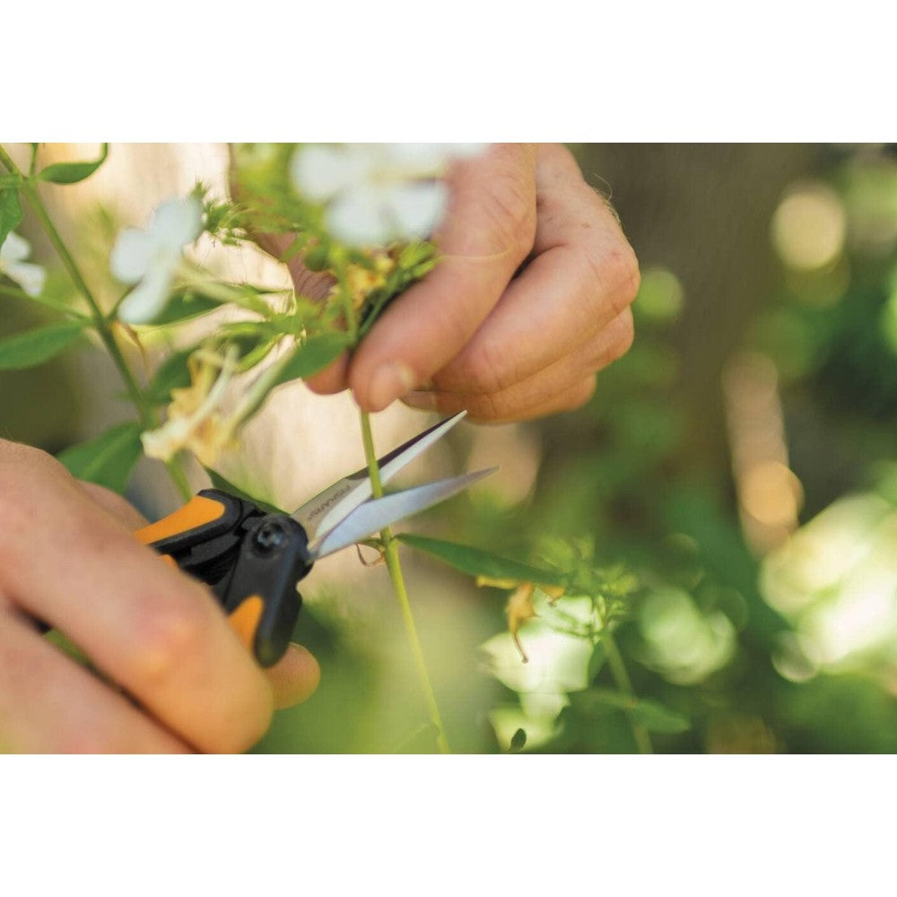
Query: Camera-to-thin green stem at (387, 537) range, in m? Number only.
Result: 0.320
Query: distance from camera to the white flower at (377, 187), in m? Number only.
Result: 0.302
